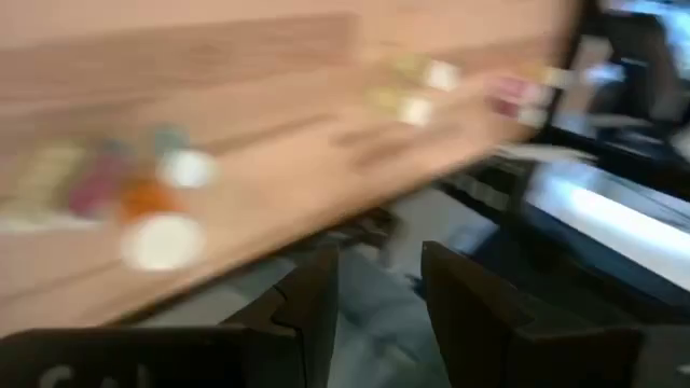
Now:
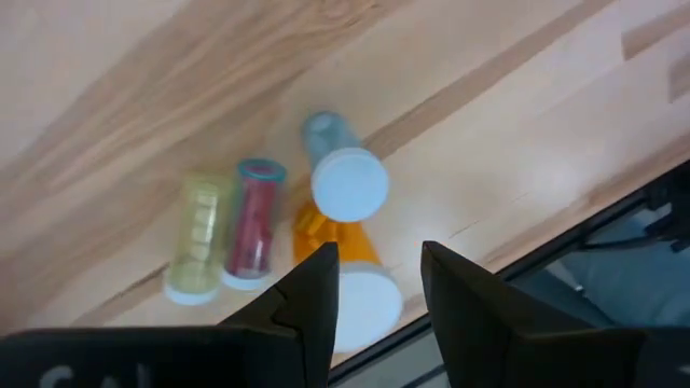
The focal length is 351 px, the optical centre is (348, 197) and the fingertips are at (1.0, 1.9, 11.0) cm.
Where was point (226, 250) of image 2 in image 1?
[64, 198]
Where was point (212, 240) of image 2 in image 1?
[54, 189]
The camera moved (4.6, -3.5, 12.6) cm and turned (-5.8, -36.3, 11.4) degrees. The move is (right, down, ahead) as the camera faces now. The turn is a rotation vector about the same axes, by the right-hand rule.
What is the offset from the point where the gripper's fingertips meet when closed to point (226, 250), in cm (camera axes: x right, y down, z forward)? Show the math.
Same point in image 1: (64, 198)
Lens distortion: small
With the camera's turn undone = (64, 198) rotated by (5.8, 36.3, -11.4) degrees = (332, 189)
Disparity in x = 332 - 226 = 106 px
Pixels from centre = 332 - 348 = -16 px
Depth = (focal length * move right - pixels from centre * move ahead) / disparity = (351 * 4.6 - (-16) * 12.6) / 106 = (1614.6 - (-201.6)) / 106 = 1816.2 / 106 = 17.1 cm
Right of the camera = (x - centre x) * depth / focal length = (226 - 348) * 17.1 / 351 = -5.9 cm
Down from the camera = (y - centre y) * depth / focal length = (250 - 197) * 17.1 / 351 = 2.6 cm
From the fingertips = (right, down, depth) - fingertips = (-5.9, 2.6, 17.1) - (1.0, 1.9, 11.0) = (-6.9, 0.7, 6.1) cm
Between the fingers? no
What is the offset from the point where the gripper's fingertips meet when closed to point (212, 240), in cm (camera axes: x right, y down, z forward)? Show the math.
Same point in image 1: (54, 189)
Lens distortion: small
With the camera's turn undone = (54, 189) rotated by (5.8, 36.3, -11.4) degrees = (324, 184)
Disparity in x = 324 - 212 = 112 px
Pixels from centre = 324 - 348 = -24 px
Depth = (focal length * move right - pixels from centre * move ahead) / disparity = (351 * 4.6 - (-24) * 12.6) / 112 = (1614.6 - (-302.4)) / 112 = 1917 / 112 = 17.1 cm
Right of the camera = (x - centre x) * depth / focal length = (212 - 348) * 17.1 / 351 = -6.6 cm
Down from the camera = (y - centre y) * depth / focal length = (240 - 197) * 17.1 / 351 = 2.1 cm
From the fingertips = (right, down, depth) - fingertips = (-6.6, 2.1, 17.1) - (1.0, 1.9, 11.0) = (-7.6, 0.2, 6.1) cm
Between the fingers? no
